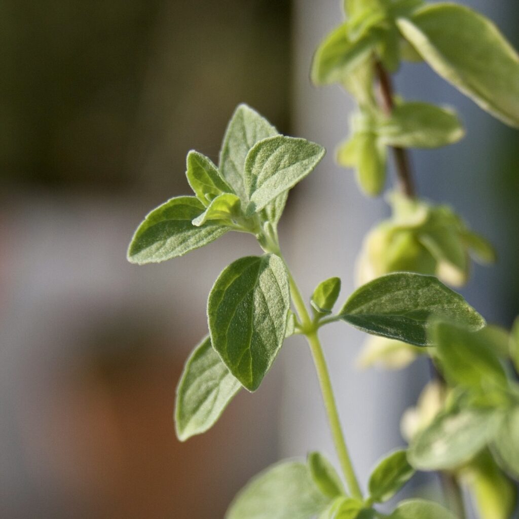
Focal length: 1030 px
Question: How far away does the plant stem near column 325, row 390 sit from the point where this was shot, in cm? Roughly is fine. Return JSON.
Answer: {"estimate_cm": 14}

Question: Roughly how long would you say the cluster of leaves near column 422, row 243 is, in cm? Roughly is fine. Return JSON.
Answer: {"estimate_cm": 2}

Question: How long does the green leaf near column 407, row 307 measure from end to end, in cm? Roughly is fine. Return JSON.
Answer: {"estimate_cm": 2}

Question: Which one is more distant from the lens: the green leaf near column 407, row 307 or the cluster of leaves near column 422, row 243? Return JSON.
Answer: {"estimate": "cluster of leaves"}

